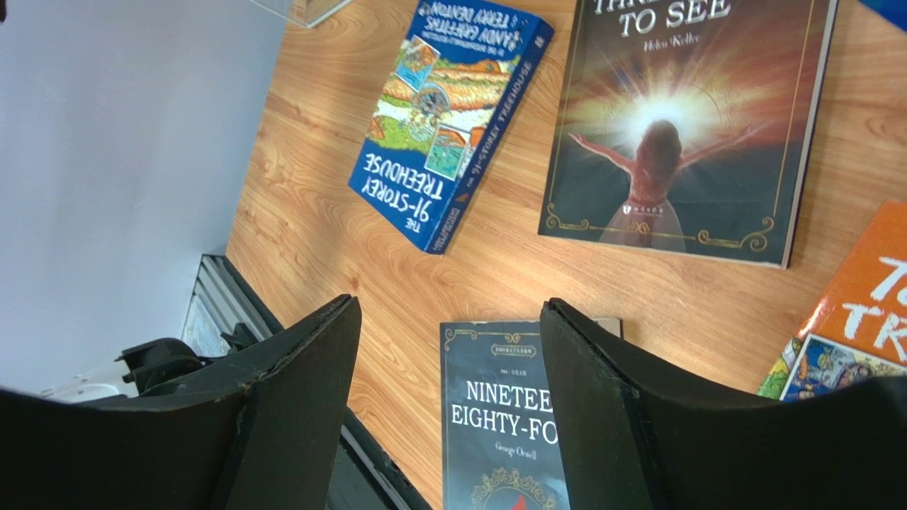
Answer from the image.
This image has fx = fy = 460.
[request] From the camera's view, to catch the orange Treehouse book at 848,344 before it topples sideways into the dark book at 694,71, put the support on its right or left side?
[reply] left
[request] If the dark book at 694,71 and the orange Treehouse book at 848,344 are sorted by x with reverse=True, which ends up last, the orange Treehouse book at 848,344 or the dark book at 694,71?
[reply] the dark book
